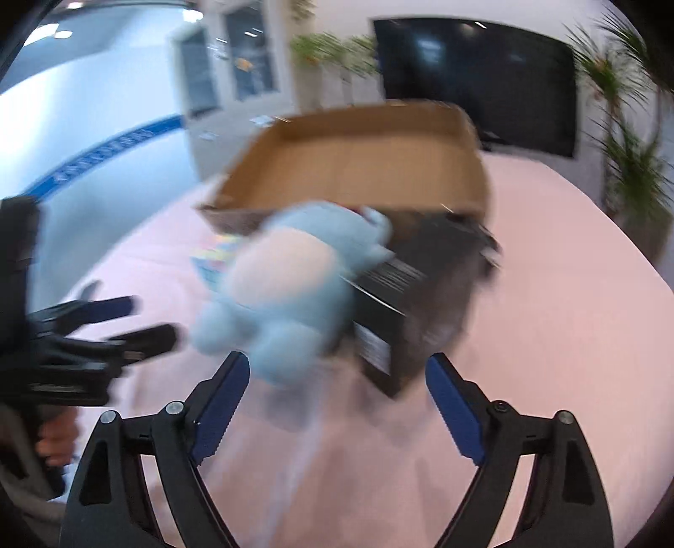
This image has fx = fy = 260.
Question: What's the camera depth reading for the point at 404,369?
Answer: Roughly 15.2 centimetres

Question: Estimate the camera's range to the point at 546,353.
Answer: Roughly 17.0 centimetres

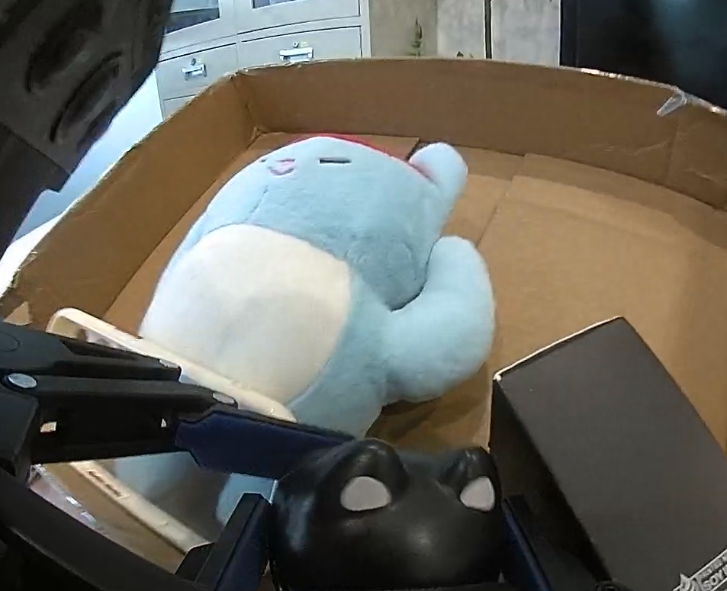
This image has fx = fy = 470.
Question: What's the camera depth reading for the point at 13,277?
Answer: Roughly 25.1 centimetres

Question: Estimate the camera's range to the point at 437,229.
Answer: Roughly 22.2 centimetres

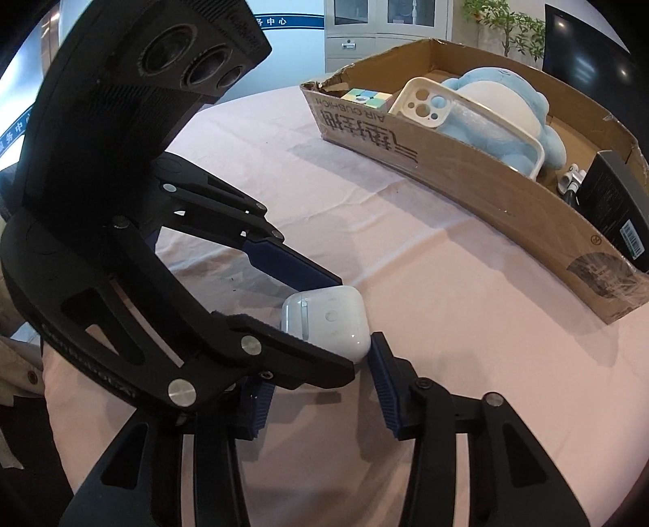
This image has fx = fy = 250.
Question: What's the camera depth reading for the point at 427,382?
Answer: Roughly 7.6 centimetres

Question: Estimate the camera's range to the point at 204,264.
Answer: Roughly 16.7 centimetres

